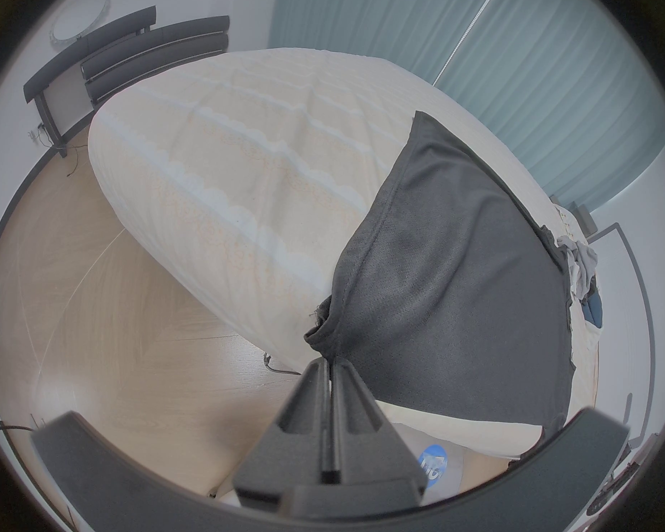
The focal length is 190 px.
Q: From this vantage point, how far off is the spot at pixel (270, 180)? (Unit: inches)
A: The spot at pixel (270, 180) is at a depth of 5.2 inches.
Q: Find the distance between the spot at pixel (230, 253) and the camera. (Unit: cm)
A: The camera sees the spot at pixel (230, 253) at a depth of 11.0 centimetres.
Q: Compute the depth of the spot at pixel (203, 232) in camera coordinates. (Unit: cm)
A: The distance from the camera to the spot at pixel (203, 232) is 10.9 centimetres.
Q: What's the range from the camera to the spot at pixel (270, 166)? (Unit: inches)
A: The distance between the lens and the spot at pixel (270, 166) is 5.3 inches.
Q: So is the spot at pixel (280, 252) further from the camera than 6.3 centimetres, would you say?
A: Yes.
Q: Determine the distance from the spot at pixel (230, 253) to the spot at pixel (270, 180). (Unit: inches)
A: Measured point to point, the spot at pixel (230, 253) and the spot at pixel (270, 180) are 2.5 inches apart.
